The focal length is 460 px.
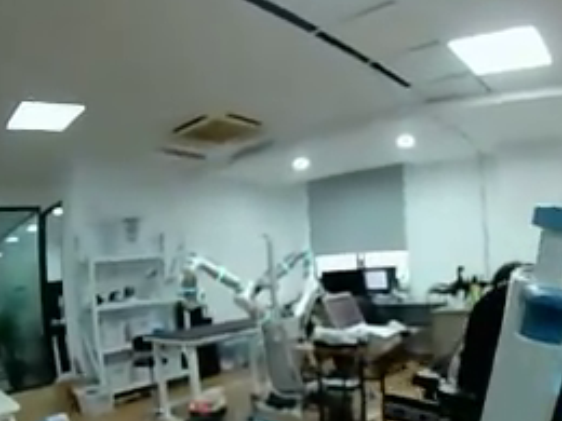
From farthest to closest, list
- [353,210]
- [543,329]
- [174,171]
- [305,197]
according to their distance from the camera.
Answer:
[305,197] → [353,210] → [174,171] → [543,329]

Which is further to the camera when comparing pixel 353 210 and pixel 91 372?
pixel 353 210

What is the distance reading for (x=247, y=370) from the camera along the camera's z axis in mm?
5386

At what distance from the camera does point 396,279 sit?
5648 millimetres

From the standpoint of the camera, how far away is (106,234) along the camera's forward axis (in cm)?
478.7

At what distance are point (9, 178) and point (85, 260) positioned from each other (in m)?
1.744

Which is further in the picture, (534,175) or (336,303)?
(534,175)

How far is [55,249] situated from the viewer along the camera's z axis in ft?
18.487

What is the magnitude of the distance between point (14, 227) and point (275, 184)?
3.726m

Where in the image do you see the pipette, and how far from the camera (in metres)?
(502, 417), 0.124 metres

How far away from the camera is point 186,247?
5459 millimetres

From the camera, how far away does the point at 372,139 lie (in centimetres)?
470.4

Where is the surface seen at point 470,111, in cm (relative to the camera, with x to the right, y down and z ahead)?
(159.5, -94.0, 376.4)

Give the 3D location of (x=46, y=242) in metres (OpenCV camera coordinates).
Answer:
(-3.170, 0.238, 5.614)

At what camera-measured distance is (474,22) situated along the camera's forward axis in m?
2.497

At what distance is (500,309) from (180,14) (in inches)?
102.27

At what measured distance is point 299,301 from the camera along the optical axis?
3349mm

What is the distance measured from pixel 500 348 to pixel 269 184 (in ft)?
21.304
